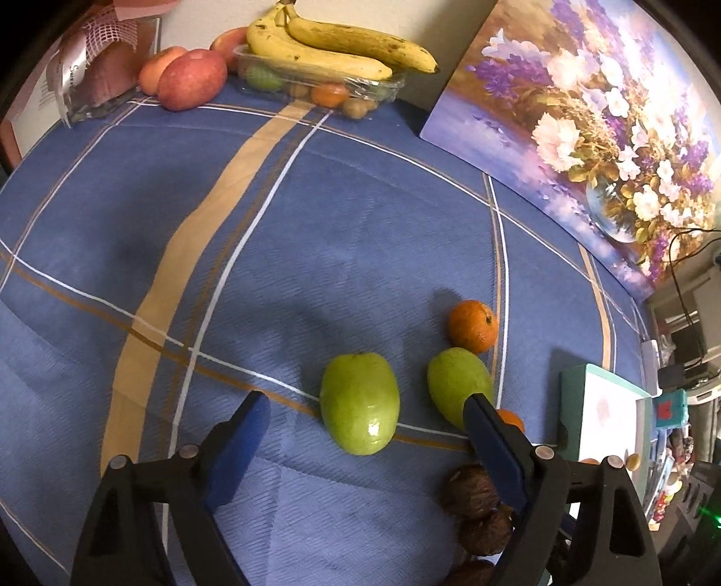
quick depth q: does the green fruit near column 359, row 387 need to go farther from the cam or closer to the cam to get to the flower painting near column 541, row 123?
farther
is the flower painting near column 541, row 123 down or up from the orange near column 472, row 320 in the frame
up
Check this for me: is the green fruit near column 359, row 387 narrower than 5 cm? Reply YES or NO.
YES
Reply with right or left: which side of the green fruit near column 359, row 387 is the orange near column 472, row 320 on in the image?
right
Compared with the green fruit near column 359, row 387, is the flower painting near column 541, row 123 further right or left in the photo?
right
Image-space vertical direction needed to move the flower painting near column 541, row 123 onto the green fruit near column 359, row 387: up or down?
down
